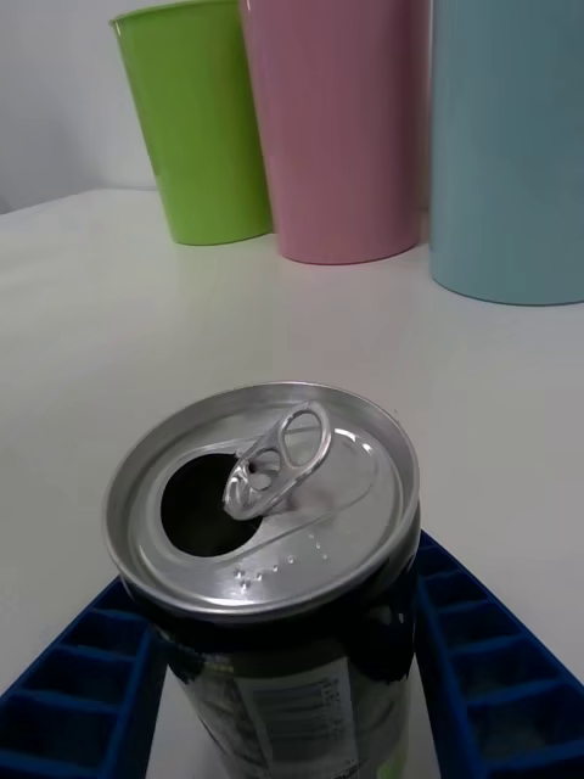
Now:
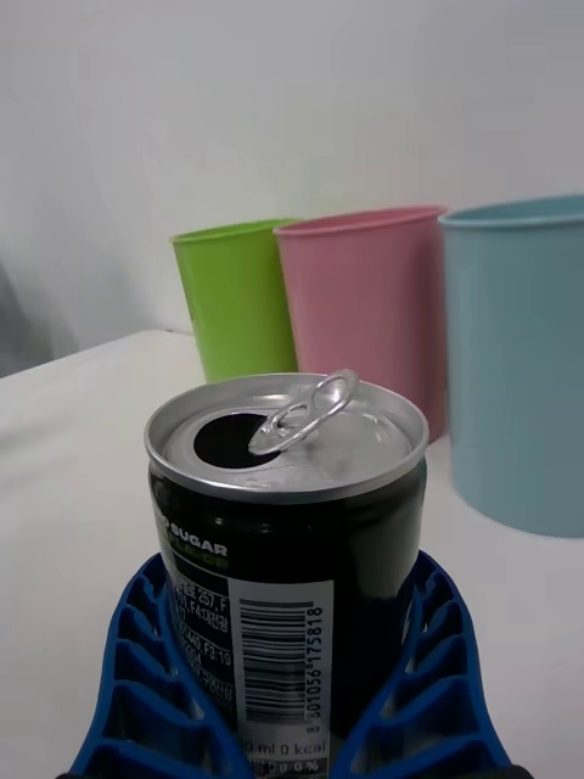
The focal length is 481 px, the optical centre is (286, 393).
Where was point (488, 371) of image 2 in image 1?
[481, 108]
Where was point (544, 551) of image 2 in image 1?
[527, 318]
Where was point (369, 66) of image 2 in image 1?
out of view
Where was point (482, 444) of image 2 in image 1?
[468, 208]
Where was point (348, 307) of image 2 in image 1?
[323, 68]
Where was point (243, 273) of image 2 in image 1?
[201, 57]
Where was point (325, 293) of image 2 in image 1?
[296, 53]
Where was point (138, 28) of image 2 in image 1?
out of view
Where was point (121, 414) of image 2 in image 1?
[72, 254]
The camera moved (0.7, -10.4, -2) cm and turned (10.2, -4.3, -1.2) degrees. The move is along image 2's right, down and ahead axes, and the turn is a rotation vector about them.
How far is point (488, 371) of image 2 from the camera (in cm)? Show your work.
In image 1: (481, 108)
Lens distortion: small
Without the rotation = (481, 108) rotated by (-10.2, 4.3, 1.2) degrees = (511, 211)
Parallax in y = 211 - 371 = -160 px
Pixels from centre = 211 - 393 = -182 px
Depth = (focal length * move down - pixels from centre * move ahead) / parallax = (481 * (-10.4) - (-182) * (-2)) / (-160) = (-5002.4 - 364) / (-160) = -5366.4 / (-160) = 33.5 cm
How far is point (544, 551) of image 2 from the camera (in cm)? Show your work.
In image 1: (527, 318)
Lens distortion: small
Without the rotation = (527, 318) rotated by (-10.2, 4.3, 1.2) degrees = (572, 409)
Parallax in y = 409 - 551 = -142 px
Pixels from centre = 409 - 393 = 16 px
Depth = (focal length * move down - pixels from centre * move ahead) / parallax = (481 * (-10.4) - 16 * (-2)) / (-142) = (-5002.4 - (-32)) / (-142) = -4970.4 / (-142) = 35.0 cm
